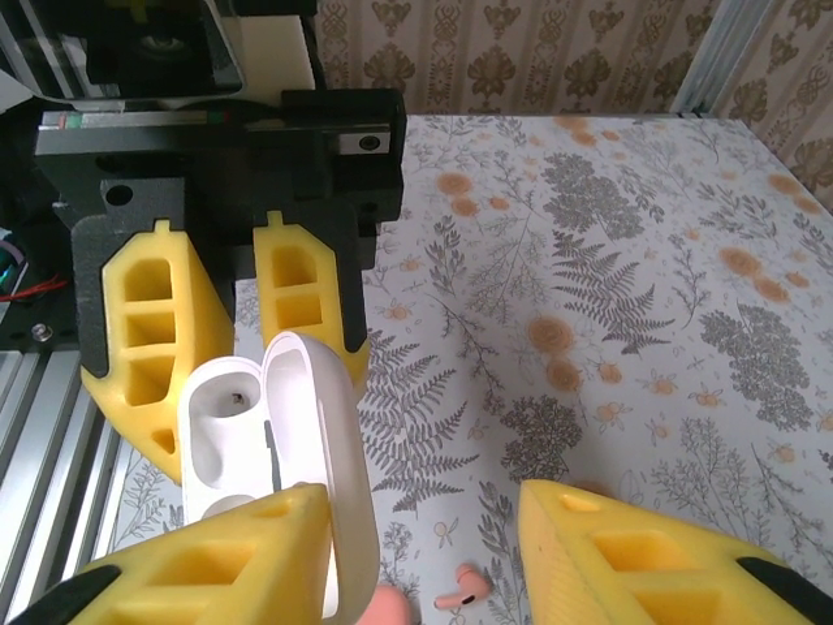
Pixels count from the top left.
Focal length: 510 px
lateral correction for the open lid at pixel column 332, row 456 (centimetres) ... 2 left
